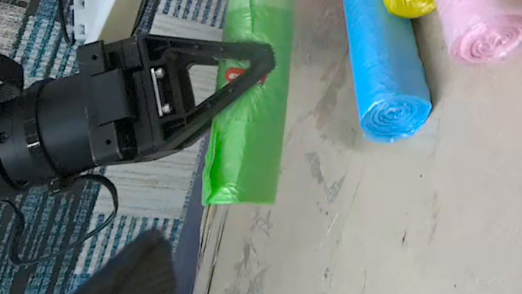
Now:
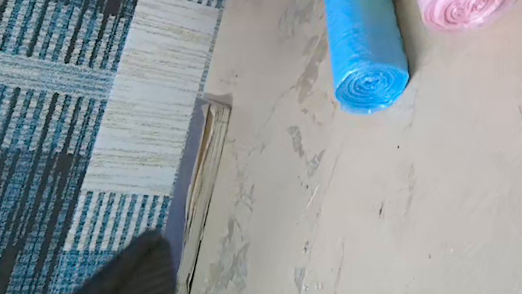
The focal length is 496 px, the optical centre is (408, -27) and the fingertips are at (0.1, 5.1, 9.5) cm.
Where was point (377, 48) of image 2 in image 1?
[401, 79]
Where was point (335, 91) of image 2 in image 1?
[359, 121]
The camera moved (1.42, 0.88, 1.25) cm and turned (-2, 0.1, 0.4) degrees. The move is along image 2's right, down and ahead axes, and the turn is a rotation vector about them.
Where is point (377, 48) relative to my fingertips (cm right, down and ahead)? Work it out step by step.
In image 1: (401, 79)
Lens distortion: small
Corrected for the turn = (401, 79) rotated by (2, -0.1, -0.4) degrees = (401, 61)
Shift in x = 401 − 377 = 24 px
Pixels from centre = 401 − 408 = -7 px
Depth = (focal length × move right − pixels from centre × move ahead) ÷ shift = (496 × 1.42 − (-7) × 1.25) ÷ 24 = (704.32 − (-8.75)) ÷ 24 = 713.07 ÷ 24 = 29.7 cm
Right of the camera ≈ -1.9 cm
Down from the camera ≈ 4.1 cm
From the fingertips = (right, down, depth) − fingertips = (-1.9, 4.1, 29.7) − (0.1, 5.1, 9.5) = (-2.0, -1.0, 20.2) cm
Between the fingers? no
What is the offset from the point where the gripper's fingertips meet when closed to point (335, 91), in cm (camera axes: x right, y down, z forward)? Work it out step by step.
In image 1: (359, 121)
Lens distortion: small
Corrected for the turn = (359, 121) rotated by (2, -0.1, -0.4) degrees = (360, 103)
Shift in x = 360 − 335 = 25 px
Pixels from centre = 360 − 408 = -48 px
Depth = (focal length × move right − pixels from centre × move ahead) ÷ shift = (496 × 1.42 − (-48) × 1.25) ÷ 25 = (704.32 − (-60)) ÷ 25 = 764.32 ÷ 25 = 30.6 cm
Right of the camera ≈ -4.5 cm
Down from the camera ≈ 6.8 cm
From the fingertips = (right, down, depth) − fingertips = (-4.5, 6.8, 30.6) − (0.1, 5.1, 9.5) = (-4.6, 1.7, 21.1) cm
Between the fingers? no
